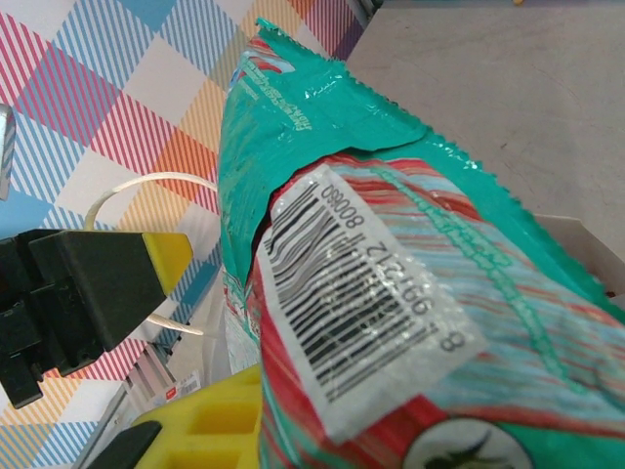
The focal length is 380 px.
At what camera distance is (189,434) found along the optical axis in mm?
62

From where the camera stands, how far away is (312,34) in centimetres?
65.3

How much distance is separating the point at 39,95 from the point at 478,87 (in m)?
0.530

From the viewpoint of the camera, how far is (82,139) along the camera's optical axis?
1.601 ft

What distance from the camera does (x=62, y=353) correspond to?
0.173 m

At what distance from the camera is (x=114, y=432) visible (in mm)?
655

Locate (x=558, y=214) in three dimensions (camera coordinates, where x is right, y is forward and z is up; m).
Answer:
(0.253, 0.384, 0.022)

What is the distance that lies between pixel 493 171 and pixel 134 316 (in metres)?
0.404

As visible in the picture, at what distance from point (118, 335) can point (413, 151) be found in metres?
0.170

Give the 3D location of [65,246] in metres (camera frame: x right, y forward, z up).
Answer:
(-0.107, 0.169, -0.005)

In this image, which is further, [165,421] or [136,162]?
[136,162]

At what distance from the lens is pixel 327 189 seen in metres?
0.060

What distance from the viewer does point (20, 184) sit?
464 mm

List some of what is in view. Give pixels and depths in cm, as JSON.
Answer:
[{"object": "teal packet", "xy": [332, 138], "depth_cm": 6.8}]

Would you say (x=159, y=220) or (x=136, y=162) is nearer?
(x=136, y=162)

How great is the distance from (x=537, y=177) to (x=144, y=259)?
1.308ft

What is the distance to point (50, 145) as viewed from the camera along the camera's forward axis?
1.535 feet

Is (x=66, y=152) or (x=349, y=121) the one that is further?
(x=66, y=152)
